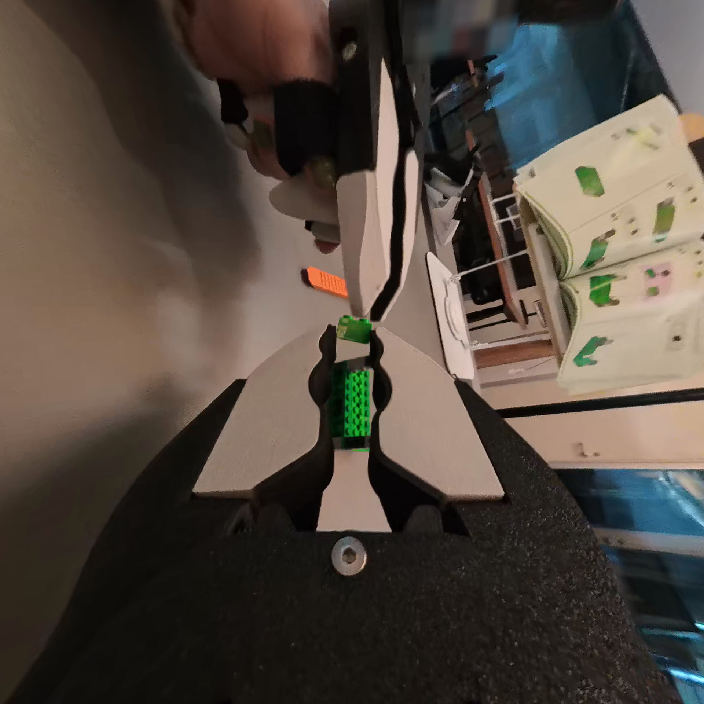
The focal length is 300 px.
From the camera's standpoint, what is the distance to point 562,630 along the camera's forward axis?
0.04 m

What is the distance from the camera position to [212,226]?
17.2 cm

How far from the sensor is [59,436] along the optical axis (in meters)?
0.10

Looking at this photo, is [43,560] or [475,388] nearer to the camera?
[43,560]

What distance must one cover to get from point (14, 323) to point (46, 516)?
6.5cm

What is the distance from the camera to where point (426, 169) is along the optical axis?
22.50 inches

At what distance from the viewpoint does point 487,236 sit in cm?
181.8

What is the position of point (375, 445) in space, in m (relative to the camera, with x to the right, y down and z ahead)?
(0.006, 0.023, 0.073)

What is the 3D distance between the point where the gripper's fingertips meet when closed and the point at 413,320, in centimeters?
27.1

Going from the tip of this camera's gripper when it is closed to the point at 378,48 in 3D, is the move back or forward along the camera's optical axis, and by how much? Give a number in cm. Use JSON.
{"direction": "back", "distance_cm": 3.9}

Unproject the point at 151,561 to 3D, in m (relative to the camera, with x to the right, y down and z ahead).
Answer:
(-0.035, 0.037, 0.052)

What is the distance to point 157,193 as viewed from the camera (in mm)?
150

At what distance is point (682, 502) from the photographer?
2.67 metres

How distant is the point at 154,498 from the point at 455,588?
0.195ft

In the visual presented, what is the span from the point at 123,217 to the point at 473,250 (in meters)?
1.93

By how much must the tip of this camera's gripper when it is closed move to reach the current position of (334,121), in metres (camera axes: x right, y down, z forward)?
(-0.007, -0.078, -0.031)

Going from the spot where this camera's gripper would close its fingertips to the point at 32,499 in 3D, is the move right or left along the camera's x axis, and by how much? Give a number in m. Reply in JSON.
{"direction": "left", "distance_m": 0.102}

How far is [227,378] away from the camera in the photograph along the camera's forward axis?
0.16 m

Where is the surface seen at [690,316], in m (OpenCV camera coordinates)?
(0.472, -0.049, 0.411)

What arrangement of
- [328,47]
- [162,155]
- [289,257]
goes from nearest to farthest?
[328,47], [162,155], [289,257]

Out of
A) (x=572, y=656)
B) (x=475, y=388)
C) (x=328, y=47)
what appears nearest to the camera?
(x=572, y=656)

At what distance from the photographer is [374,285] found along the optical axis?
12.7cm

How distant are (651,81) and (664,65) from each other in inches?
5.82

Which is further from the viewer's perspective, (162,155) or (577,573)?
(162,155)

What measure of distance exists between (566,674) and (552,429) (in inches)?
156.98

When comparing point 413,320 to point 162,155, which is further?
point 413,320

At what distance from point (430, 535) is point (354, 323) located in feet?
0.33
